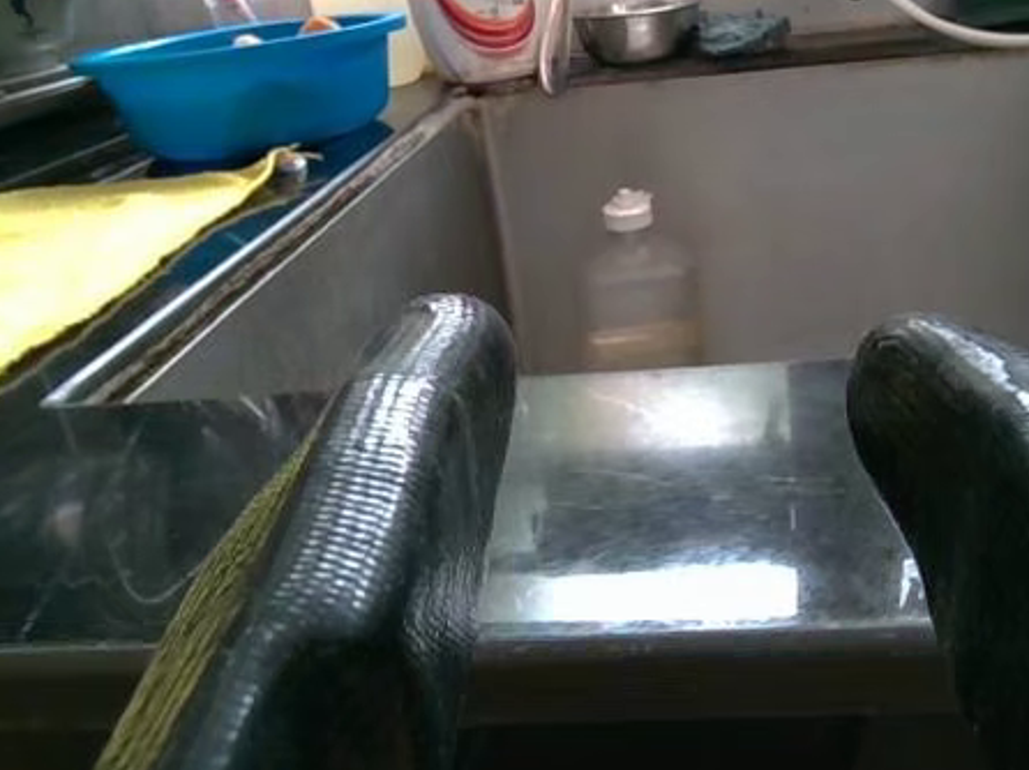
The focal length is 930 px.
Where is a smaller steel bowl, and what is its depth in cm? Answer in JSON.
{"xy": [635, 33], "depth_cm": 57.9}
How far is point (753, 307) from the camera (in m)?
0.638
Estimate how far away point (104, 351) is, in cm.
24.7
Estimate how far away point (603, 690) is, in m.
0.128
